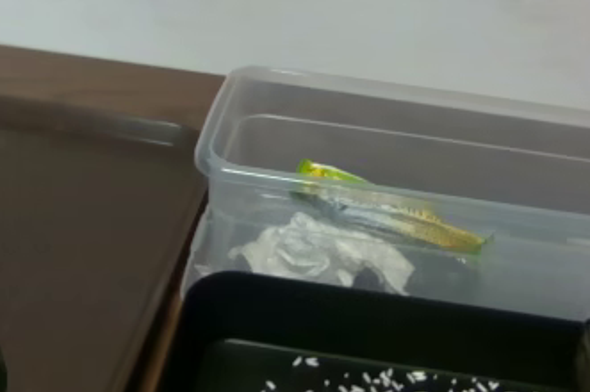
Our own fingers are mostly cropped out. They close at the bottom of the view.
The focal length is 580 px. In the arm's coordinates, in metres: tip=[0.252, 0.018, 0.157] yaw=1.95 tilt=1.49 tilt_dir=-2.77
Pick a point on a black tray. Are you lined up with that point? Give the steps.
Black tray: pixel (259, 319)
Spot straight below the gripper: below the picture
Error right in the picture: about 0.002 m
Error up in the picture: about 0.161 m
Picture right, in the arm's axes = (cos(yaw), sin(yaw)) = (cos(1.95), sin(1.95)) = (-0.370, 0.929)
Picture up, in the arm's axes = (-sin(yaw), cos(yaw)) = (-0.929, -0.370)
Move = error right * picture right + error up * picture up = 0.002 * (-0.370, 0.929) + 0.161 * (-0.929, -0.370) = (-0.150, -0.058) m
New position = tip + move = (0.252, 0.018) + (-0.150, -0.058) = (0.102, -0.040) m
Length of the move = sqrt((-0.150)^2 + (-0.058)^2) = 0.161 m
Lined up (within 0.02 m)? 0.161 >= 0.02, so no
